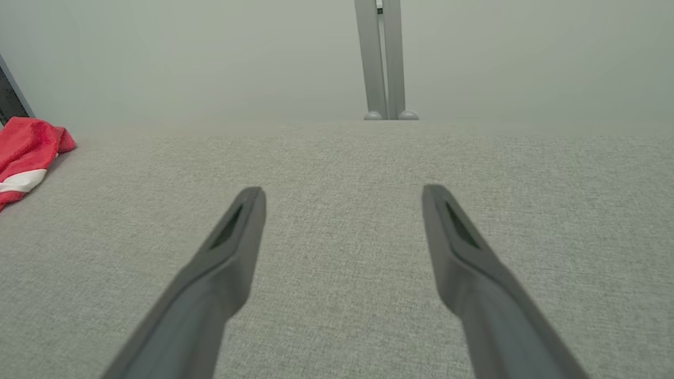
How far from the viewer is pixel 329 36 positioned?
2.369 ft

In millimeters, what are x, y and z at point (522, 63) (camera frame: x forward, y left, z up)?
(655, -314, 214)

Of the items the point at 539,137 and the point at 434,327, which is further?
the point at 539,137

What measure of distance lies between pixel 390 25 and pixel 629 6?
0.361 meters

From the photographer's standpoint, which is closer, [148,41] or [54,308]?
[54,308]

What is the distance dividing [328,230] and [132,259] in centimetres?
15.3

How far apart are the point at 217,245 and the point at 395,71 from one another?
0.693 metres

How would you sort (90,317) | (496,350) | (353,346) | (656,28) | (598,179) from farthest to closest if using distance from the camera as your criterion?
1. (656,28)
2. (598,179)
3. (90,317)
4. (353,346)
5. (496,350)

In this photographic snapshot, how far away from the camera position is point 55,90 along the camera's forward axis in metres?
1.001

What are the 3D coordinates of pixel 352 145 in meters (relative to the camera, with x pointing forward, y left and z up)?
(0.401, -0.016, 0.045)

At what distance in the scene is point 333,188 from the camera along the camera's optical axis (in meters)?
0.336

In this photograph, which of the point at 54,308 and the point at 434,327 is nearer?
the point at 434,327

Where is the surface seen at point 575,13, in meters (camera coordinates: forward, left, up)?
(0.590, -0.369, 0.273)

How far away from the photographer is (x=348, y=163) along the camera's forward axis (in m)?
0.369

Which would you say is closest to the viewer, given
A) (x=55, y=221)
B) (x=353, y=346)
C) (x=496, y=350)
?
(x=496, y=350)

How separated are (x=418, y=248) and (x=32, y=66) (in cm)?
116.8

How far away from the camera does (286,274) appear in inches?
10.35

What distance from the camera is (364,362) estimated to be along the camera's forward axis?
0.208m

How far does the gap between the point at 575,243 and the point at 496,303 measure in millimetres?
214

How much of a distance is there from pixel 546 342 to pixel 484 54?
2.253 ft

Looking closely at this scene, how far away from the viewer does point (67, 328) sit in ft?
0.849

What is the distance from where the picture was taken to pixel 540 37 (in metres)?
0.624

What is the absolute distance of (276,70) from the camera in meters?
0.792
